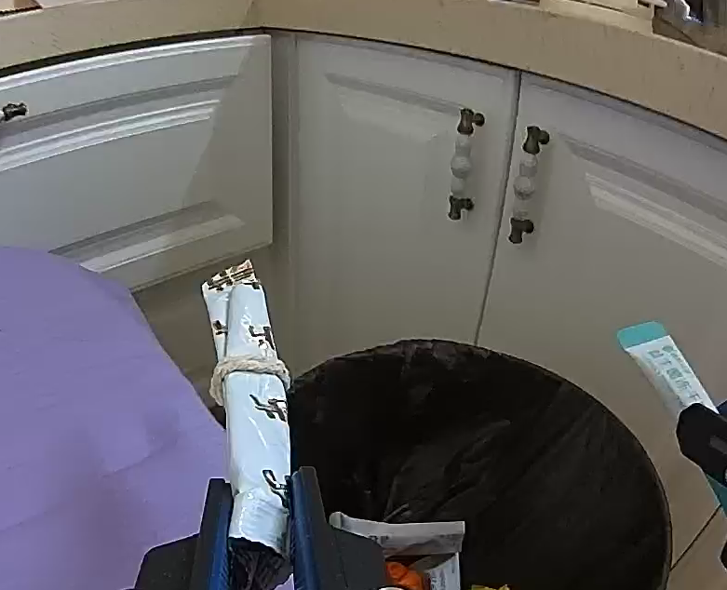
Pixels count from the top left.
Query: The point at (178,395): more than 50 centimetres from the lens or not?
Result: no
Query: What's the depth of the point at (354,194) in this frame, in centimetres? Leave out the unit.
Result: 72.6
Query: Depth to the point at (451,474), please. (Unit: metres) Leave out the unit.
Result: 0.426
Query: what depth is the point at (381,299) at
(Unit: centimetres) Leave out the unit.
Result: 75.6
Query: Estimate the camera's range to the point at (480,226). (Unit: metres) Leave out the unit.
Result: 0.599
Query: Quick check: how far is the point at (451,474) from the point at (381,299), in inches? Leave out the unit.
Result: 14.1
